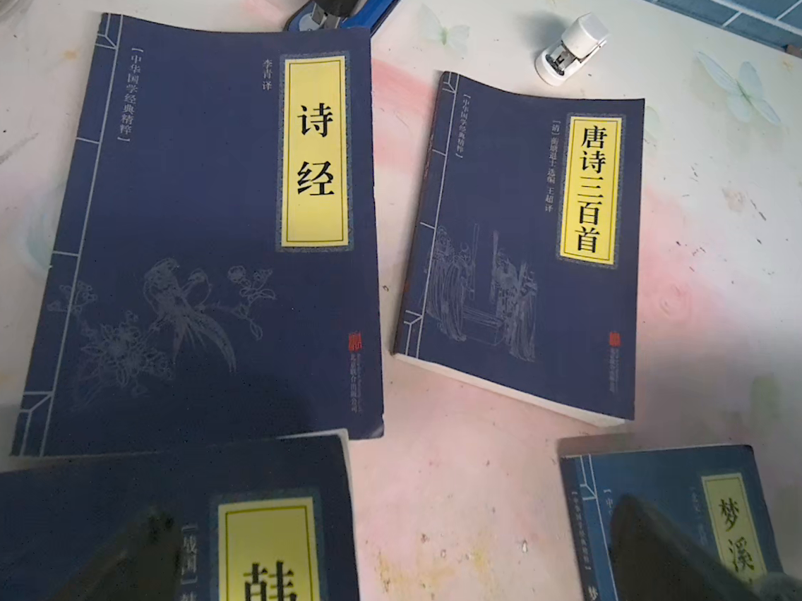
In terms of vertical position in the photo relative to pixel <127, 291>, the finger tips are further down.
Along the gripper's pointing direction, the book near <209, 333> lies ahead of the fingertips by 3.6 in.
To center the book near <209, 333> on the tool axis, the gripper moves 2.9 in left and 1.1 in down.
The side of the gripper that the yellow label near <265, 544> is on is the left.
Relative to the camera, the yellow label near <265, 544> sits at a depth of 5.2 in.
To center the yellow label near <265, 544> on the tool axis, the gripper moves 1.4 in left and 1.7 in down.
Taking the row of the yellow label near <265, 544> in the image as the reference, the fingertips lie above it.
